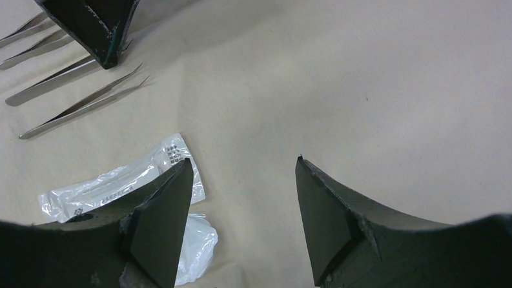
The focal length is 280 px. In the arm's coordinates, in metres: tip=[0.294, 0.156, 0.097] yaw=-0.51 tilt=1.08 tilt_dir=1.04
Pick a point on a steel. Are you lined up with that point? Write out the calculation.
Steel: pixel (39, 22)
Where the gripper would land if lowered vertically: (239, 173)
Error right in the image ≈ -0.184 m
Error up in the image ≈ 0.136 m
Image right, in the arm's axes = (cos(yaw), sin(yaw)) = (cos(-0.51), sin(-0.51)) = (0.873, -0.488)
Image up, in the arm's axes = (-sin(yaw), cos(yaw)) = (0.488, 0.873)
Move = error right × image right + error up × image up = -0.184 × (0.873, -0.488) + 0.136 × (0.488, 0.873) = (-0.094, 0.209) m
Target = tip + move = (0.294, 0.156) + (-0.094, 0.209) = (0.200, 0.365) m
Distance to move = √((-0.094)² + 0.209²) = 0.229 m
Lined up (within 0.02 m)? 0.229 ≥ 0.02, so no
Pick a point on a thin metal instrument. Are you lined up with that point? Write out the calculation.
Thin metal instrument: pixel (85, 105)
Where the gripper would land if lowered vertically: (239, 173)
Error right in the image ≈ -0.133 m
Error up in the image ≈ 0.057 m
Image right, in the arm's axes = (cos(yaw), sin(yaw)) = (cos(-0.51), sin(-0.51)) = (0.873, -0.488)
Image up, in the arm's axes = (-sin(yaw), cos(yaw)) = (0.488, 0.873)
Move = error right × image right + error up × image up = -0.133 × (0.873, -0.488) + 0.057 × (0.488, 0.873) = (-0.088, 0.115) m
Target = tip + move = (0.294, 0.156) + (-0.088, 0.115) = (0.206, 0.271) m
Distance to move = √((-0.088)² + 0.115²) = 0.145 m
Lined up (within 0.02 m)? 0.145 ≥ 0.02, so no
